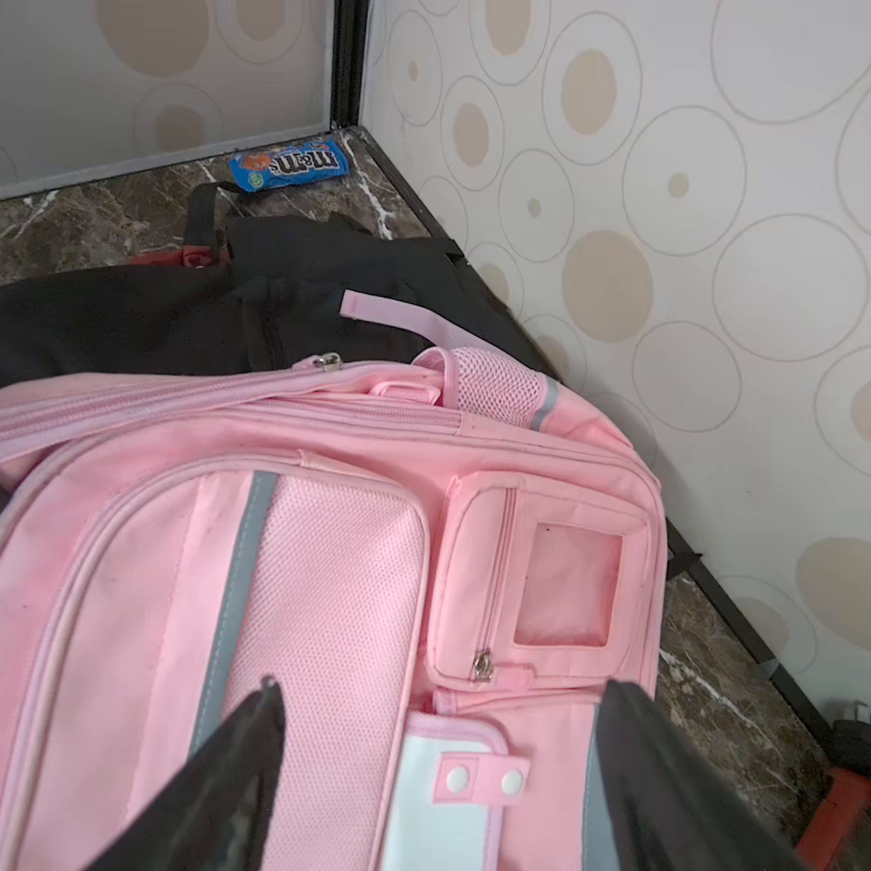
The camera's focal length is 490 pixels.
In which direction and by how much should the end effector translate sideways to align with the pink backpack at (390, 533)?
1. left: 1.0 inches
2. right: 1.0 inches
1
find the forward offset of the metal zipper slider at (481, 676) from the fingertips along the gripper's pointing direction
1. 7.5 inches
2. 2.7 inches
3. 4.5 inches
3
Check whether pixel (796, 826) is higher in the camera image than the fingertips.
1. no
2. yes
1
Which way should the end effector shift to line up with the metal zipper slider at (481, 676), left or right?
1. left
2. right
2
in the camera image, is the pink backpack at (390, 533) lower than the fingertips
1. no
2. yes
1
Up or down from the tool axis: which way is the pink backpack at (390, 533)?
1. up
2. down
2
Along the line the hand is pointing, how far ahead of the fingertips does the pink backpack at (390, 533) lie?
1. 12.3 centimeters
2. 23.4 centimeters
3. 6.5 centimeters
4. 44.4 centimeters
1
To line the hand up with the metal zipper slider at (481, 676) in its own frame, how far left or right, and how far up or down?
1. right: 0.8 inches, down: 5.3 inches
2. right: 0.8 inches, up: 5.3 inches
1
